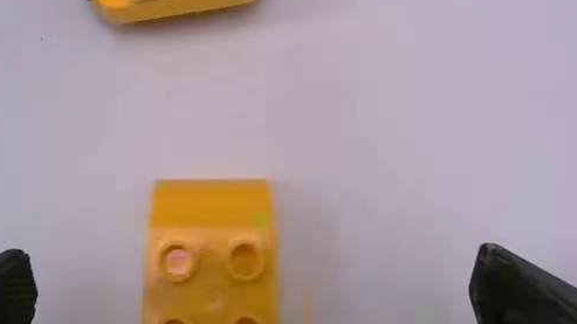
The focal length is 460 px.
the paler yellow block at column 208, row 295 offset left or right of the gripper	Left: 0.009 m.
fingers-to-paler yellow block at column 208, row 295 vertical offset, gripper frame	Down: 0.010 m.
